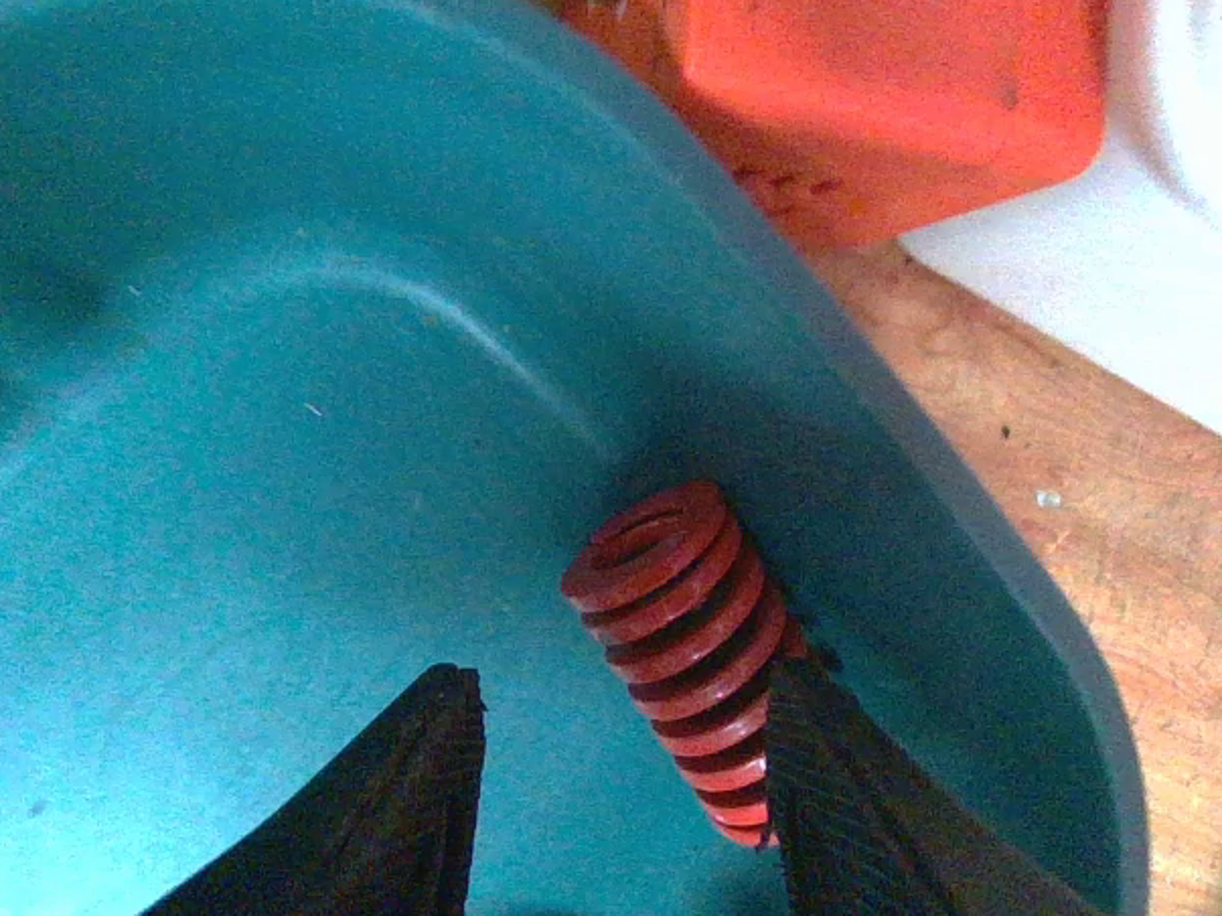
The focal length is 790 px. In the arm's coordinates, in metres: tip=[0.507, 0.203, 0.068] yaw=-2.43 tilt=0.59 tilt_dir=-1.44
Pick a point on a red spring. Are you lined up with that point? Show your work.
Red spring: pixel (669, 586)
Where the gripper would land: (547, 623)
Gap right in the image ≈ 0.013 m
Gap up in the image ≈ 0.010 m
Image right, in the arm's axes = (cos(yaw), sin(yaw)) = (cos(-2.43), sin(-2.43)) = (-0.757, -0.653)
Image up, in the arm's axes = (-sin(yaw), cos(yaw)) = (0.653, -0.757)
Move = gap right * image right + gap up * image up = 0.013 * (-0.757, -0.653) + 0.010 * (0.653, -0.757) = (-0.003, -0.016) m
Target = tip + move = (0.507, 0.203) + (-0.003, -0.016) = (0.504, 0.187) m
Length of the move = sqrt((-0.003)^2 + (-0.016)^2) = 0.016 m
Lined up (within 0.02 m)? 0.016 < 0.02, so yes
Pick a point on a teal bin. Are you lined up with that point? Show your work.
Teal bin: pixel (367, 292)
Where the gripper would land: (547, 623)
Gap right in the image ≈ -0.030 m
Gap up in the image ≈ 0.055 m
Image right, in the arm's axes = (cos(yaw), sin(yaw)) = (cos(-2.43), sin(-2.43)) = (-0.757, -0.653)
Image up, in the arm's axes = (-sin(yaw), cos(yaw)) = (0.653, -0.757)
Move = gap right * image right + gap up * image up = -0.030 * (-0.757, -0.653) + 0.055 * (0.653, -0.757) = (0.059, -0.022) m
Target = tip + move = (0.507, 0.203) + (0.059, -0.022) = (0.566, 0.181) m
Length of the move = sqrt(0.059^2 + (-0.022)^2) = 0.063 m
Lined up (within 0.02 m)? 0.063 >= 0.02, so no
